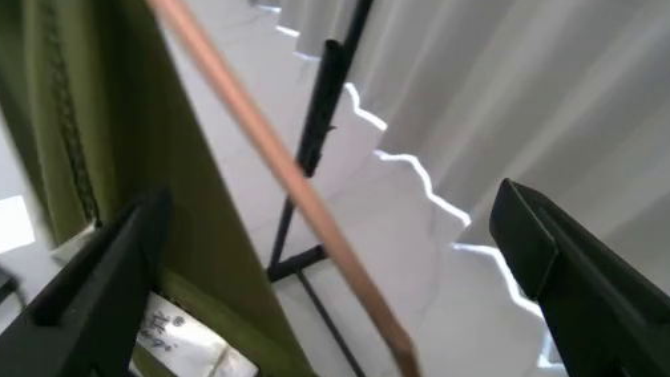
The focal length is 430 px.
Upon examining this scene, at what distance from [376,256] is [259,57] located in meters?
0.93

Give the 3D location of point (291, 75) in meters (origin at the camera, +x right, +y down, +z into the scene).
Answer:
(-0.171, -0.442, 1.679)

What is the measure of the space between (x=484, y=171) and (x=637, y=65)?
0.48 m

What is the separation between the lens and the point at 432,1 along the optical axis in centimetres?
124.7

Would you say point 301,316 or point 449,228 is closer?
point 301,316

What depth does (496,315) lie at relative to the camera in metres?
1.27

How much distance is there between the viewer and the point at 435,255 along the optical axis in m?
1.35

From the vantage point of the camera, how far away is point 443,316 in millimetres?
1227

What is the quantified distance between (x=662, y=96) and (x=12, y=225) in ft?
5.04

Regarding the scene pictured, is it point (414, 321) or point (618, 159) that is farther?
point (414, 321)

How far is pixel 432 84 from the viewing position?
1316 millimetres

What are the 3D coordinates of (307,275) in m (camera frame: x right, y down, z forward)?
(-0.079, 0.244, 1.200)

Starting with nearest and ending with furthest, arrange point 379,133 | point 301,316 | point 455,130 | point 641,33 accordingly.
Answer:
1. point 641,33
2. point 301,316
3. point 455,130
4. point 379,133

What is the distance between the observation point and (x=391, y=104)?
60.42 inches

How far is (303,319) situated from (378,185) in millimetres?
544

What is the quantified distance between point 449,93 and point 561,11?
376mm

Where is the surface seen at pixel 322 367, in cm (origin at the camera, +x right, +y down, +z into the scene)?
(-3.2, 44.6, 105.4)

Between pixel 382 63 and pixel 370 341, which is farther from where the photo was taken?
pixel 382 63

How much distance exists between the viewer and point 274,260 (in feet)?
3.52

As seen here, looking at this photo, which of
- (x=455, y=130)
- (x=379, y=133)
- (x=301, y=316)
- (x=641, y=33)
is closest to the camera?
(x=641, y=33)

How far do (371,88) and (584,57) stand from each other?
0.75m

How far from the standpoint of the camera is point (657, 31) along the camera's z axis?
33.47 inches

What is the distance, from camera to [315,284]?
1.19 m
